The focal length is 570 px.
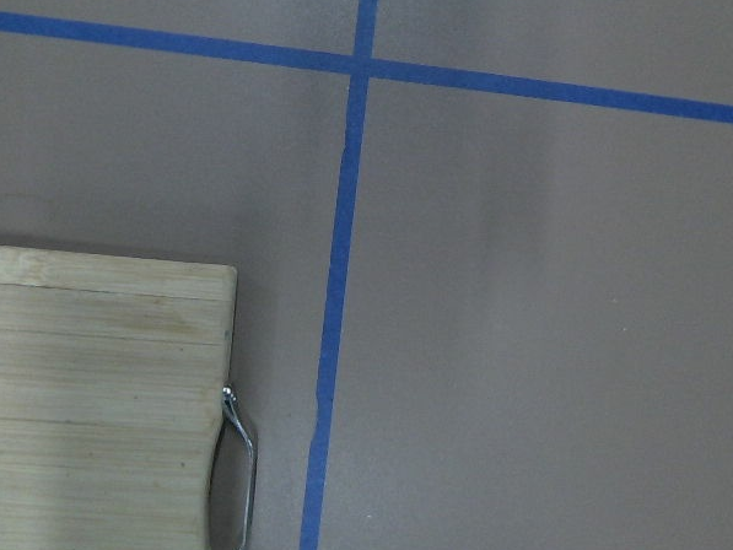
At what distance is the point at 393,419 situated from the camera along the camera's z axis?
0.315 metres

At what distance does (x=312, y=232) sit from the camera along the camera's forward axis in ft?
1.021

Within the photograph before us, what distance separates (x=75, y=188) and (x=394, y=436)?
0.218 m

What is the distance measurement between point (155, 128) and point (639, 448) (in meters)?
0.324

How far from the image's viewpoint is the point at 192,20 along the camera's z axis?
0.307 meters

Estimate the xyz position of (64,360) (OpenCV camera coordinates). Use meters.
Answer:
(-0.153, 0.043, 0.288)

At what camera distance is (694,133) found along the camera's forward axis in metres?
0.324

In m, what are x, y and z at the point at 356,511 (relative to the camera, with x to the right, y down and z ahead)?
(-0.005, 0.131, 0.314)

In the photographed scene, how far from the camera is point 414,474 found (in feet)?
1.036

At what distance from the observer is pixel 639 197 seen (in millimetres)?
322

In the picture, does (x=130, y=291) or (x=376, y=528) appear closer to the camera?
(x=130, y=291)

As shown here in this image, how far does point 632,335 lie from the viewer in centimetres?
32.3

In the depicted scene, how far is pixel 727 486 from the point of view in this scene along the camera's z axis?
1.072 ft

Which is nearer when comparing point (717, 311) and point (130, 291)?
point (130, 291)

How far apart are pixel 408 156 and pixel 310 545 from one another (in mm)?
222

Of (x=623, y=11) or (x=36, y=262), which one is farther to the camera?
(x=623, y=11)

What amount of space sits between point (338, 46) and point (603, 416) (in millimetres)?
255

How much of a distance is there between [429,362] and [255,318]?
0.099 m

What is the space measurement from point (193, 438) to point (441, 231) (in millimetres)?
172

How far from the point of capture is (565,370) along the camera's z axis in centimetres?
32.1

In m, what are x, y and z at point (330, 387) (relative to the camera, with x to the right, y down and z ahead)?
(-0.020, 0.062, 0.313)
